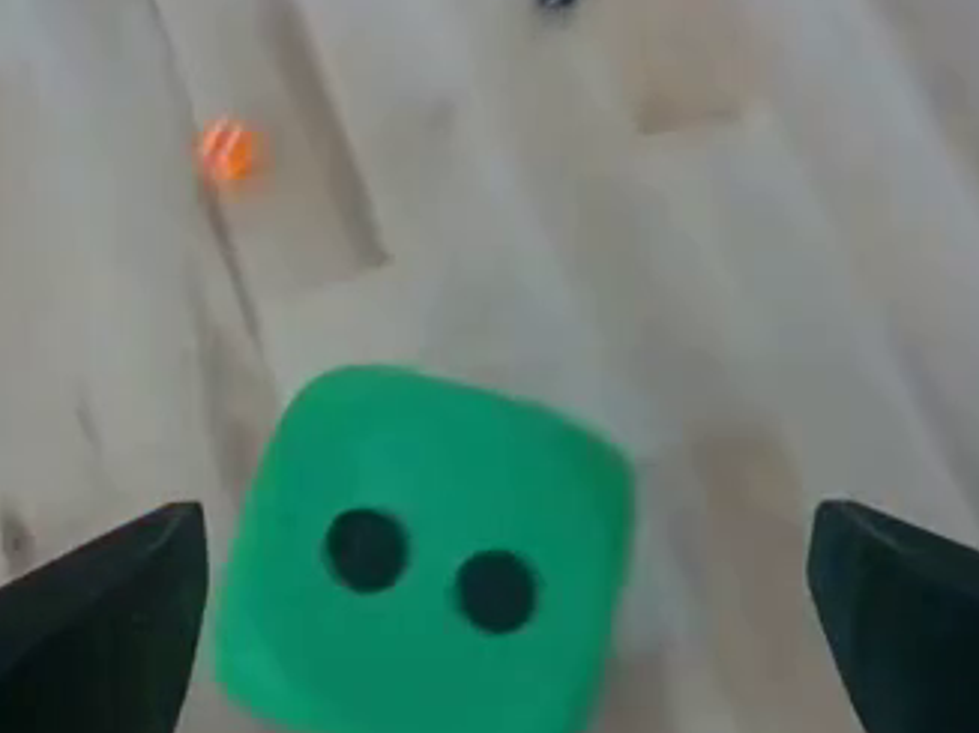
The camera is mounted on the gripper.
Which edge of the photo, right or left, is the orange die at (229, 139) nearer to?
left
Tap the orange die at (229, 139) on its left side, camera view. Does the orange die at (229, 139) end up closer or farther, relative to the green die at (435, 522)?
closer
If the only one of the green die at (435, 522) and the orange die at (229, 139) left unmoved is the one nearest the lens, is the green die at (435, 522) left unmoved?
yes
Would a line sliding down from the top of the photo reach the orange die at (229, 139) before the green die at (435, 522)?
yes
